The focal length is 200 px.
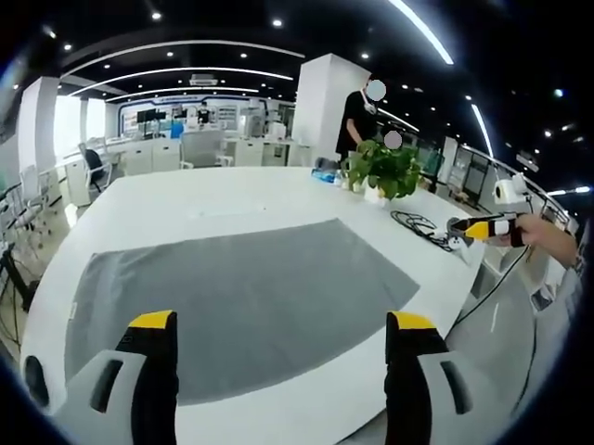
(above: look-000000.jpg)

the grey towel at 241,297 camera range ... 31 cm.
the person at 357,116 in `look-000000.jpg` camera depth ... 153 cm.
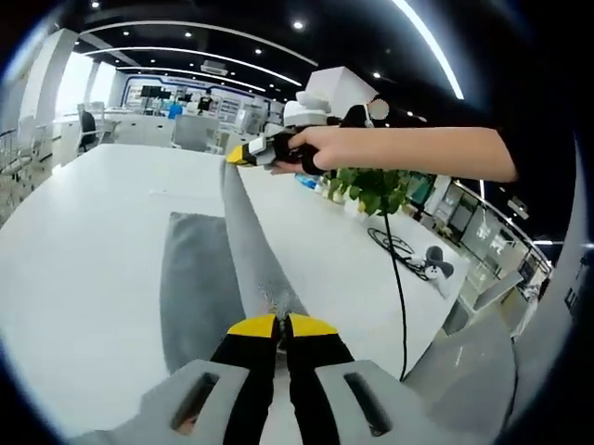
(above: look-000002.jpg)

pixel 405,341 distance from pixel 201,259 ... 40 cm.
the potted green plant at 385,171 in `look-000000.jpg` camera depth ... 72 cm.
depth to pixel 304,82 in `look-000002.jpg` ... 427 cm.
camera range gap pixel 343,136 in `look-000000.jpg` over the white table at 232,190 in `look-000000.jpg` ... 95 cm.
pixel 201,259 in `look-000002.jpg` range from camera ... 30 cm.
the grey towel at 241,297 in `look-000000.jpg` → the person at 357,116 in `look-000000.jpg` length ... 180 cm.
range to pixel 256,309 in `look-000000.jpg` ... 29 cm.
